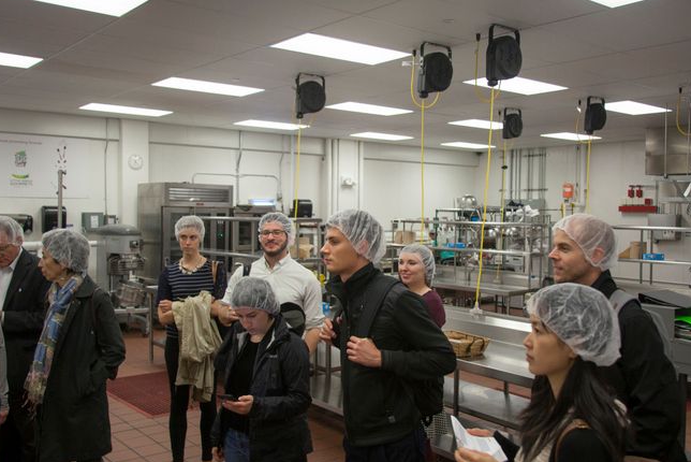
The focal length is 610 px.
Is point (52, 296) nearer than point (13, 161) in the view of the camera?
Yes

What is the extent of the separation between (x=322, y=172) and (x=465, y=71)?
18.3ft

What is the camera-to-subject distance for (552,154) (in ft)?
36.1

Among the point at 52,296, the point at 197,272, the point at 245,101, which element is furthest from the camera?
the point at 245,101

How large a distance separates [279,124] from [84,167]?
267 cm

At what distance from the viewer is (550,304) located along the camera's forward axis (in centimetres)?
141

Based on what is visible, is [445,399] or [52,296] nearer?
[52,296]

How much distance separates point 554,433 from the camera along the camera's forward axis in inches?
50.7

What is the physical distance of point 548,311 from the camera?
1.41 metres

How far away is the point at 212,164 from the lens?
9299 millimetres

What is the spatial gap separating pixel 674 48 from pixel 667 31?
1.53 feet

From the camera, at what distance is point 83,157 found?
8117mm

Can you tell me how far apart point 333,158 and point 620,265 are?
5168 mm

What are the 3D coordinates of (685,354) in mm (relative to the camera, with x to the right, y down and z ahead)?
(1662, 601, 2967)

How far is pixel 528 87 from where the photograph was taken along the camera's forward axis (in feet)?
19.1

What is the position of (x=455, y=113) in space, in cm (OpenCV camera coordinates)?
(132, -141, 733)

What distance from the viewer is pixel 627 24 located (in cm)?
381

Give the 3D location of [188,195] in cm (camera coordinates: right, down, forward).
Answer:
(-203, -46, 792)

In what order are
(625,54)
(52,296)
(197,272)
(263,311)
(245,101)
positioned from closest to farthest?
1. (263,311)
2. (52,296)
3. (197,272)
4. (625,54)
5. (245,101)

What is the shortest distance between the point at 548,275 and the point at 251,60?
165 inches

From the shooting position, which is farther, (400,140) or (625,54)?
(400,140)

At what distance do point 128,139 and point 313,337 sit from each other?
646 centimetres

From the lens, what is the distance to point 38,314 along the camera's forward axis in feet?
9.27
